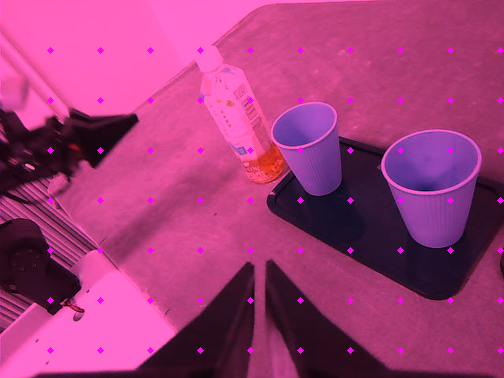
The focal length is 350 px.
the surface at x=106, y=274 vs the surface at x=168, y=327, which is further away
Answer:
The surface at x=106, y=274.
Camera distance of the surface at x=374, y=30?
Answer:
707 millimeters.
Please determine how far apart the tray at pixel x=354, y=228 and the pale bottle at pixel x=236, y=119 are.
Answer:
210 millimeters.
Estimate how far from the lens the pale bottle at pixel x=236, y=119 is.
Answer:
479 millimeters.
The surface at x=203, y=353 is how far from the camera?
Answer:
71 millimeters.
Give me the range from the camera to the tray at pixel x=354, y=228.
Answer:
435 millimeters.
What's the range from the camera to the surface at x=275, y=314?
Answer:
93 millimeters.
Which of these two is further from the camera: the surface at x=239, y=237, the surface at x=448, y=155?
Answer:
The surface at x=239, y=237.
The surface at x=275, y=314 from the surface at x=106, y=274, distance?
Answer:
516 millimeters.
